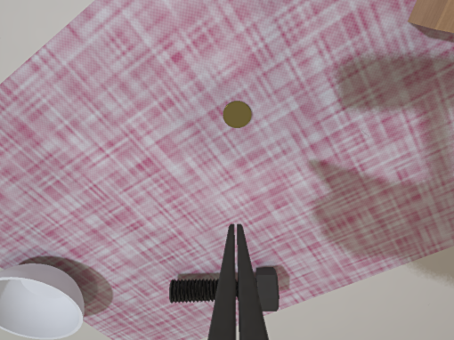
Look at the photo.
1. how far ahead along the gripper direction is the bowl @ x=32, y=302
(Unit: centimetres)
10.3 cm
2. By how much should the gripper move forward to bring its tips level with the bolt @ x=209, y=288, in centimetres?
9.1 cm
3. how far ahead of the gripper tips is the coin @ x=237, y=114 along its axis
(Unit: centimetres)
10.7 cm
4. Give the horizontal offset in the image from the fingertips to the bowl @ x=32, y=302. (Unit: centimetres)
left 19.0 cm
5. what move, relative to the hand itself, reaches pixel x=93, y=339
(Unit: centimetres)
left 15.4 cm, then down 27.0 cm, then forward 11.3 cm
